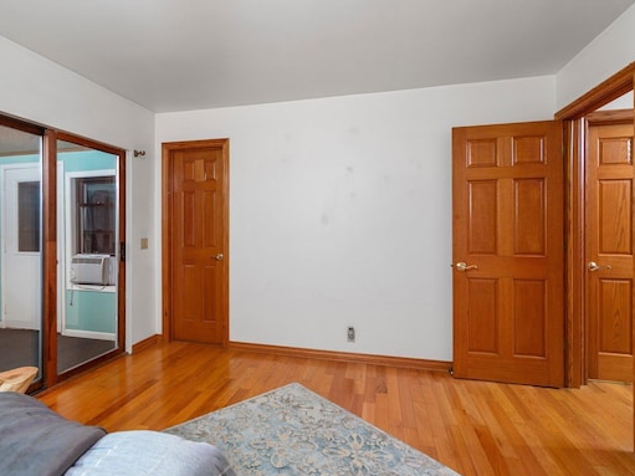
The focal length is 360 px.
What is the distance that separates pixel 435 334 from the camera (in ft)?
11.0

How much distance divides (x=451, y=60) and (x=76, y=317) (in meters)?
3.89

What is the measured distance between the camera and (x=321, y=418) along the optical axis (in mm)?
2420

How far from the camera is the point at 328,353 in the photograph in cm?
355

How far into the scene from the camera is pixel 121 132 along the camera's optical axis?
3391 millimetres

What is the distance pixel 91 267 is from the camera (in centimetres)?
324

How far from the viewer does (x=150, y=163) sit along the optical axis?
386 centimetres

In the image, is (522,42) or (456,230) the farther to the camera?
(456,230)

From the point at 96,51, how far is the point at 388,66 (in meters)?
2.23

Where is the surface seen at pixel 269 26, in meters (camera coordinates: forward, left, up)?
(2.27, 0.32, 1.36)

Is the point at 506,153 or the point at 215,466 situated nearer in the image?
the point at 215,466

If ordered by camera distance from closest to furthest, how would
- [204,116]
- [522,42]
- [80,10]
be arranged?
[80,10], [522,42], [204,116]

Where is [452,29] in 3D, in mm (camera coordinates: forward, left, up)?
(2391, -882, 1372)

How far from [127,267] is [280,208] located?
5.57 ft

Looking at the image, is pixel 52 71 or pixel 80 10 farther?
pixel 52 71

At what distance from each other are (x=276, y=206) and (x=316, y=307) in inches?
43.4

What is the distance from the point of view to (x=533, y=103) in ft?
10.5

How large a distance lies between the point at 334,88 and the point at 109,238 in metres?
2.62

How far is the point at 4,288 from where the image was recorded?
8.18 feet

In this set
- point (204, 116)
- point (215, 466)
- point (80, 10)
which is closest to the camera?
point (215, 466)

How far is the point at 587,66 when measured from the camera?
2684 millimetres

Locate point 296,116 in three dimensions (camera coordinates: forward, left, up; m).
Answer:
(3.59, 0.22, 1.24)

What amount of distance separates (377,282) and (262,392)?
4.71 feet
